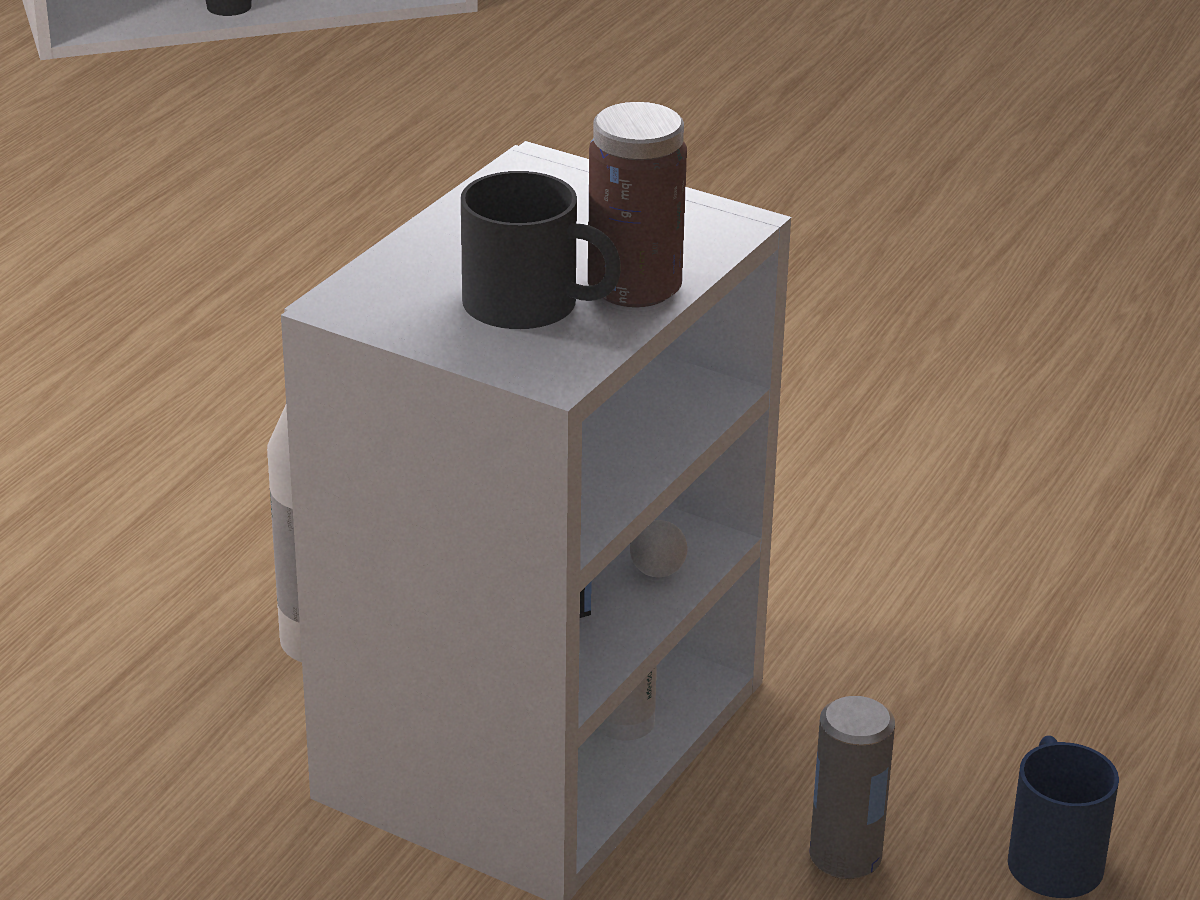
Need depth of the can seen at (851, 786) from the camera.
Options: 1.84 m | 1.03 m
1.84 m
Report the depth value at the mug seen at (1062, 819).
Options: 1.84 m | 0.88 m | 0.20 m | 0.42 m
1.84 m
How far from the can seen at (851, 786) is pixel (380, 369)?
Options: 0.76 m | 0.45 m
0.45 m
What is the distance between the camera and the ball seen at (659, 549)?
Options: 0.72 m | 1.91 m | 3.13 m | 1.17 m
1.91 m
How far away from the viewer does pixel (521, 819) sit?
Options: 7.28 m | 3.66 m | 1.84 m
1.84 m
